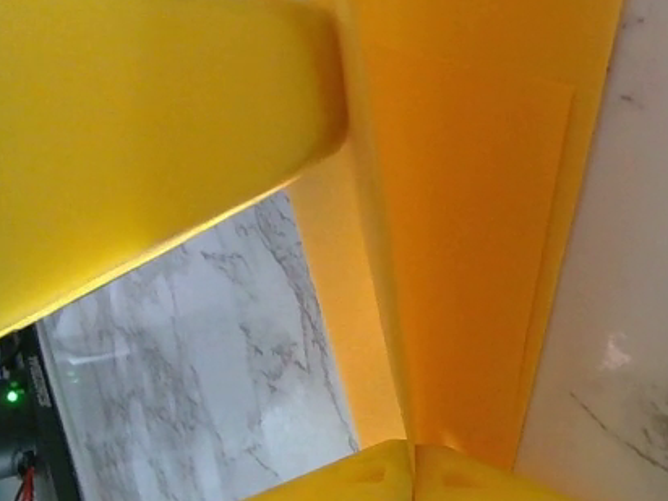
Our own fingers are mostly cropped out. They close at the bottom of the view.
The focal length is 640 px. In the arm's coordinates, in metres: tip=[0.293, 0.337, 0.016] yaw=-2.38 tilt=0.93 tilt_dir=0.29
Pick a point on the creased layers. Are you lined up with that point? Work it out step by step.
Creased layers: at (462, 80)
Where the gripper would land if it went straight down: (451, 464)
Offset right in the image ≈ 0.011 m
Offset up in the image ≈ 0.055 m
Image right, in the arm's axes = (cos(yaw), sin(yaw)) = (cos(-2.38), sin(-2.38)) = (-0.724, -0.690)
Image up, in the arm's axes = (-sin(yaw), cos(yaw)) = (0.690, -0.724)
Move = offset right × image right + offset up × image up = 0.011 × (-0.724, -0.690) + 0.055 × (0.690, -0.724) = (0.030, -0.047) m
Target = tip + move = (0.293, 0.337) + (0.030, -0.047) = (0.323, 0.290) m
Distance to move = √(0.030² + (-0.047)²) = 0.056 m
Lined up (within 0.02 m)? 0.056 ≥ 0.02, so no
